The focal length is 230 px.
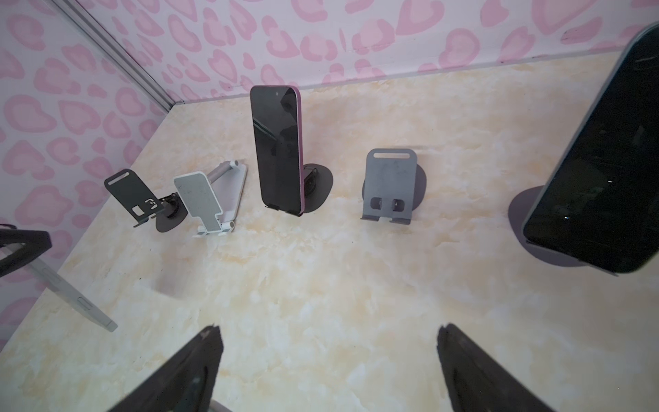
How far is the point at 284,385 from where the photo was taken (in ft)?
0.821

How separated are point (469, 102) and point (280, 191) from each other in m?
0.296

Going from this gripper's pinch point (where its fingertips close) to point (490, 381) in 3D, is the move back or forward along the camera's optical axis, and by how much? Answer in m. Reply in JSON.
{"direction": "back", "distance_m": 0.030}

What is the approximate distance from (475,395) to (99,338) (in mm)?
524

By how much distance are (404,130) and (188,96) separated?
25.52 inches

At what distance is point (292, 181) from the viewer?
29.4 centimetres

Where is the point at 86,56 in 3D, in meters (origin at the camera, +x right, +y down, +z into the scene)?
(-0.584, -0.343, 0.560)

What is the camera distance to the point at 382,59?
0.424 metres

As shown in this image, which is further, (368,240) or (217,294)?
(217,294)

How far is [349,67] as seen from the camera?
1.498 ft

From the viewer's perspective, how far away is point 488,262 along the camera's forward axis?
0.238 metres

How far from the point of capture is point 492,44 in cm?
35.5

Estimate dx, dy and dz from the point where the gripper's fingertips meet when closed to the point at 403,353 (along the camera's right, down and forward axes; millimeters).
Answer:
(76, 85, 133)

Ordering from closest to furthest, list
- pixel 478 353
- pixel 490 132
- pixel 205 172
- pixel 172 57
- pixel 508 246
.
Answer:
pixel 478 353 → pixel 508 246 → pixel 490 132 → pixel 205 172 → pixel 172 57

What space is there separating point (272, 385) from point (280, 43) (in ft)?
1.736

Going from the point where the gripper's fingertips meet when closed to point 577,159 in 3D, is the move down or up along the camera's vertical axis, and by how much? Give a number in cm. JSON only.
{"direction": "up", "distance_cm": 8.2}

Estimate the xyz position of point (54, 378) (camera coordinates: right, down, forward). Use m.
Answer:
(-0.427, 0.251, 0.360)

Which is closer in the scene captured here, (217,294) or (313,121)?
(217,294)

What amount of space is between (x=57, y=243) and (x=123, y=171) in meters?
0.400

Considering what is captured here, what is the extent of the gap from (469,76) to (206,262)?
489 millimetres

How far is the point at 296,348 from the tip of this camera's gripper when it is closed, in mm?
199

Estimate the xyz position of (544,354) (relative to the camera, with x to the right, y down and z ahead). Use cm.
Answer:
(18.4, 11.6, 19.5)

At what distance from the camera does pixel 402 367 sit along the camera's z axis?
22.3 cm

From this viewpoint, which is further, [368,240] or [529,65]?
[529,65]

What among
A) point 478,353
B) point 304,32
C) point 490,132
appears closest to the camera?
point 478,353

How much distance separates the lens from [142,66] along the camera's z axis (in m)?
0.628

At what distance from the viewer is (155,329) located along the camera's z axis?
0.339m
